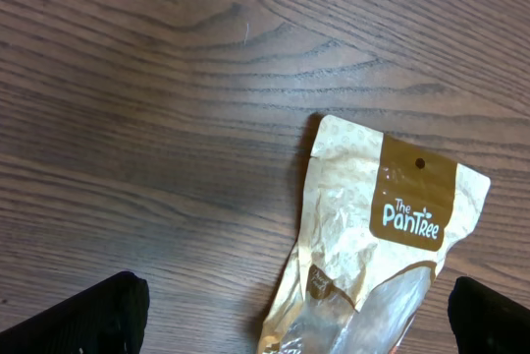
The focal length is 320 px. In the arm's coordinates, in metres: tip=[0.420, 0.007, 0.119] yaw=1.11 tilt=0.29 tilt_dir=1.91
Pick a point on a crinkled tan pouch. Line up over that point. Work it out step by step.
Crinkled tan pouch: at (394, 200)
Spot straight below the gripper: (257, 181)
Gap right in the picture ≈ 0.083 m
Gap up in the picture ≈ -0.008 m
Picture right, in the arm's axes = (cos(yaw), sin(yaw)) = (cos(1.11), sin(1.11)) = (0.445, 0.896)
Picture up, in the arm's axes = (-sin(yaw), cos(yaw)) = (-0.896, 0.445)
Move = gap right × picture right + gap up × picture up = 0.083 × (0.445, 0.896) + (-0.008) × (-0.896, 0.445) = (0.044, 0.071) m
Goal = tip + move = (0.420, 0.007) + (0.044, 0.071) = (0.464, 0.078) m
Distance to move = √(0.044² + 0.071²) = 0.084 m
Lined up before the move (within 0.02 m)? 0.084 ≥ 0.02, so no
